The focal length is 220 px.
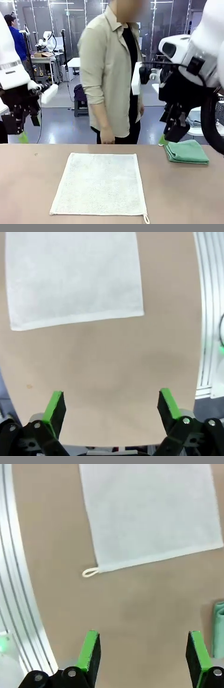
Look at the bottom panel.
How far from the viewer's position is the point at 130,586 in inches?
19.39

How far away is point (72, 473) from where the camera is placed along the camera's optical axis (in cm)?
43.4

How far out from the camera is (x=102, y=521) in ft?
1.513

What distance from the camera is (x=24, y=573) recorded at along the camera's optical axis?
56.6 cm

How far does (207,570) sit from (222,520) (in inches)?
5.95

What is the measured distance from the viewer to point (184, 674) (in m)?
0.563

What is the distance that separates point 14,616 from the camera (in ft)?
1.867

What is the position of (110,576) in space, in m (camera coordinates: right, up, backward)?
(-0.004, -0.002, -0.479)

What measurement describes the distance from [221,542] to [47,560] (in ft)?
1.474

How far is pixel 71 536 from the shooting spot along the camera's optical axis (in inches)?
17.70

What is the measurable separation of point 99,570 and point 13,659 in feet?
1.249

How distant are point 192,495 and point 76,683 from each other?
533mm

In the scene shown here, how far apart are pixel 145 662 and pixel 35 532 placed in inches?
16.07

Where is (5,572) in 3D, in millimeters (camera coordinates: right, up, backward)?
(-296, 10, -552)

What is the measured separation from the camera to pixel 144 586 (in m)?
0.500

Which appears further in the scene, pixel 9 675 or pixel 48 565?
pixel 9 675

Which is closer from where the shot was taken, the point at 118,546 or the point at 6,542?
the point at 118,546

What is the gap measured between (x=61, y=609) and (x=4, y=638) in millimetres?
251

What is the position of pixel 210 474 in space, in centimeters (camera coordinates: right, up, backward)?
(26.2, 28.3, -51.0)

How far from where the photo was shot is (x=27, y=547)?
430 millimetres

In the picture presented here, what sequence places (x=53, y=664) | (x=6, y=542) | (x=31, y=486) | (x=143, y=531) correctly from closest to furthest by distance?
1. (x=31, y=486)
2. (x=143, y=531)
3. (x=6, y=542)
4. (x=53, y=664)

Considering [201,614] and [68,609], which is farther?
[201,614]

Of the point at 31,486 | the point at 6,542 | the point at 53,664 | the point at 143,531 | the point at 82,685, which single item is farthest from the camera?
the point at 53,664
